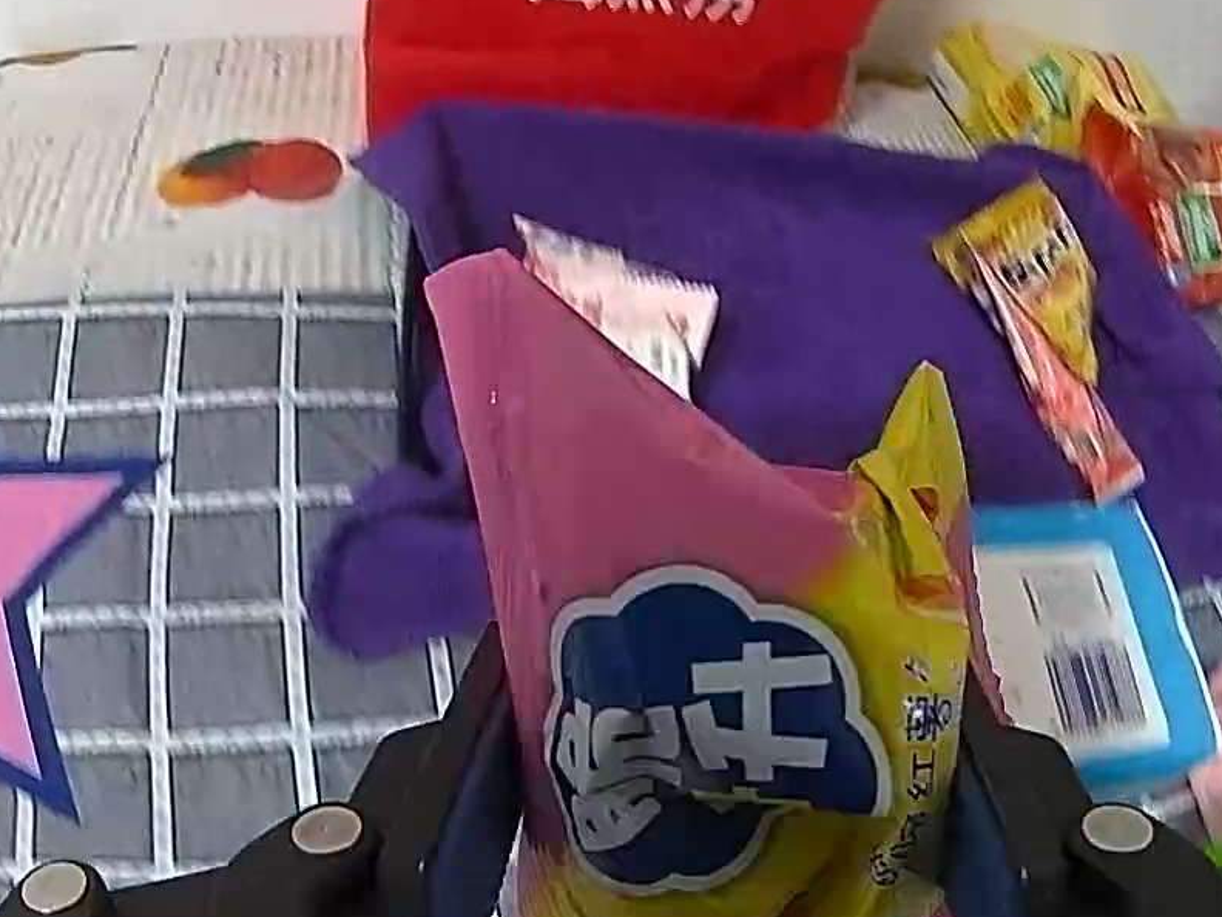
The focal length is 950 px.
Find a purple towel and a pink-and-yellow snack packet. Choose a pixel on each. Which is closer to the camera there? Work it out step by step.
Purple towel: at (807, 236), depth ≈ 41.0 cm
Pink-and-yellow snack packet: at (738, 647), depth ≈ 8.6 cm
Depths: 8.6 < 41.0
Closer to the camera: pink-and-yellow snack packet
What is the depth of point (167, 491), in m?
0.263
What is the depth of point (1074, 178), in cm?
44.7
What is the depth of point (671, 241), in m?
0.387
